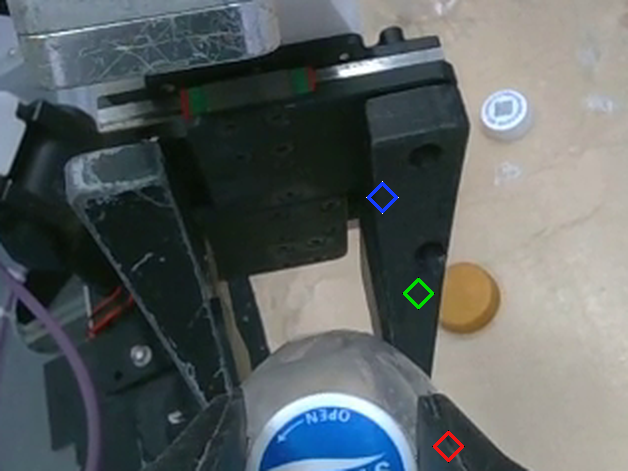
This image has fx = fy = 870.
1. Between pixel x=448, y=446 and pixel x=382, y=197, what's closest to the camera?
Pixel x=448, y=446.
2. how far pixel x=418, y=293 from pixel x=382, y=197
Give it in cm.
3.2 centimetres.
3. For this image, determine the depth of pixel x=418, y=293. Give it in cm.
21.8 centimetres.
